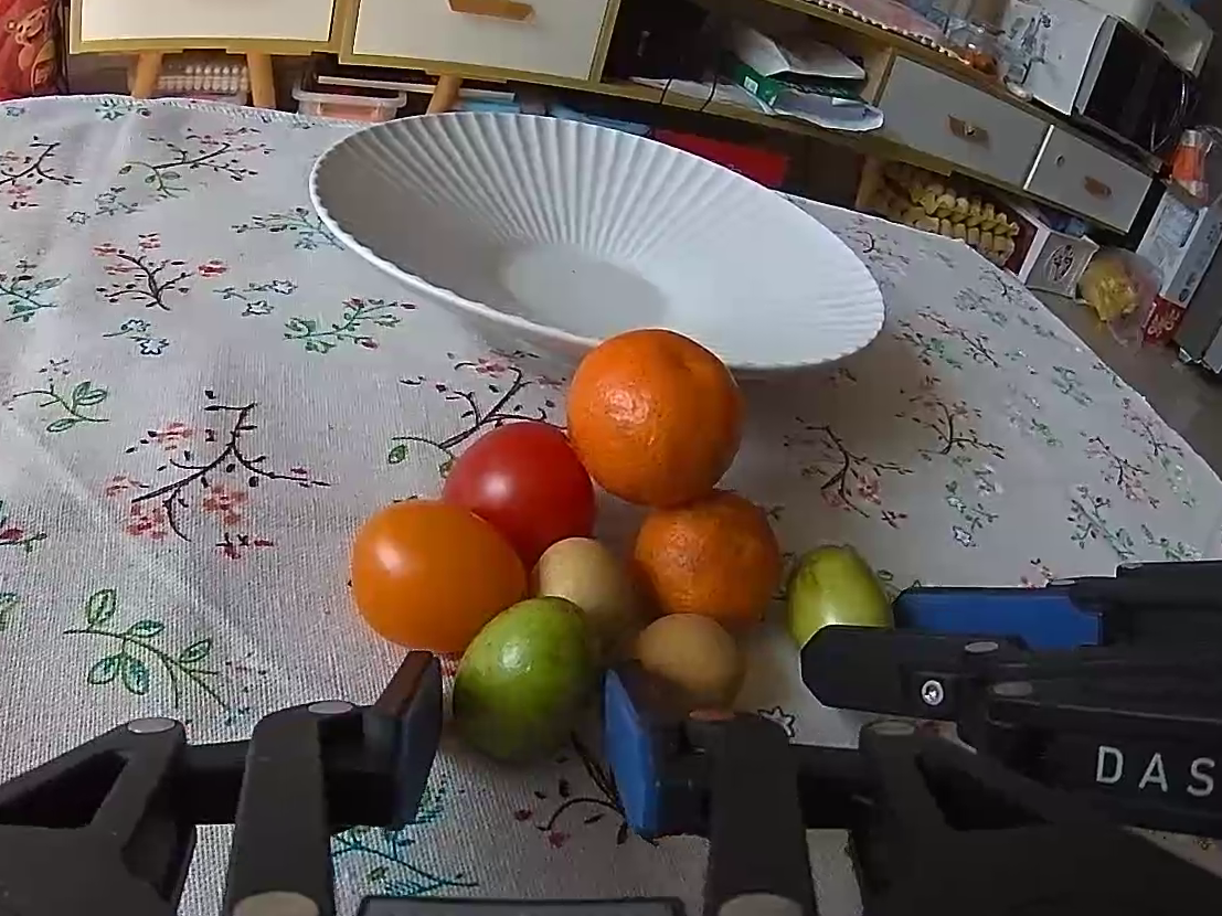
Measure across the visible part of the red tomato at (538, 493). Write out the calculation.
Real size ≈ 3.5 cm
Endpoints: (474, 442), (590, 534)
Size in the image = sqrt((590 - 474)^2 + (534 - 442)^2) = 148 px
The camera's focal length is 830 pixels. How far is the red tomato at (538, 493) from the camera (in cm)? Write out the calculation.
Distance = focal length * real size / size in the image = 830 * 3.5 / 148 = 19.6 cm
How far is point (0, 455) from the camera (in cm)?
18.5
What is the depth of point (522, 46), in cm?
107.5
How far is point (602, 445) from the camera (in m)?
0.18
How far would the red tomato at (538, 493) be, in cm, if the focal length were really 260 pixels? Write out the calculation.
Distance = focal length * real size / size in the image = 260 * 3.5 / 148 = 6.1 cm
